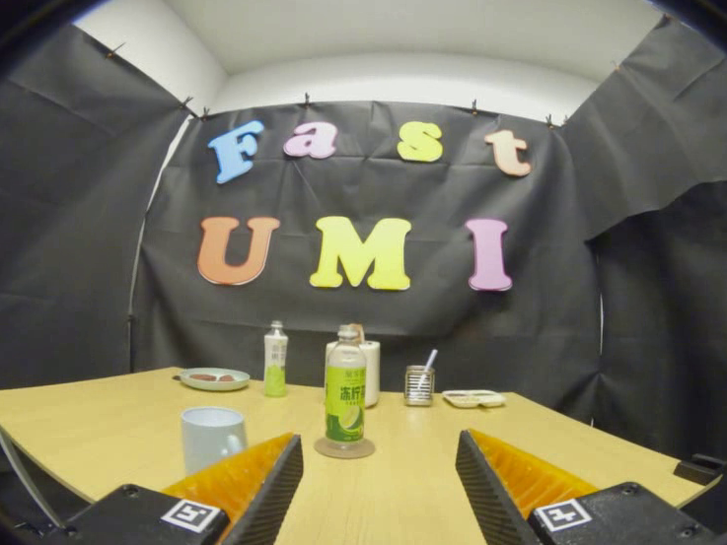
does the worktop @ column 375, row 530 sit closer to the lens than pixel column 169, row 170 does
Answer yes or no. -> Yes.
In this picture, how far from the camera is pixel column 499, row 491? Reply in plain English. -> I'd estimate 7.5 cm.
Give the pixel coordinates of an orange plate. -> I don't see the orange plate anywhere in the frame.
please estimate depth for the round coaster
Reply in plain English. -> Approximately 40.9 cm.
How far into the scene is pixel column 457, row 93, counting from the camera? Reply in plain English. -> About 130.0 cm from the camera.
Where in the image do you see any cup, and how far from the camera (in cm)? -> column 211, row 436, 24.7 cm
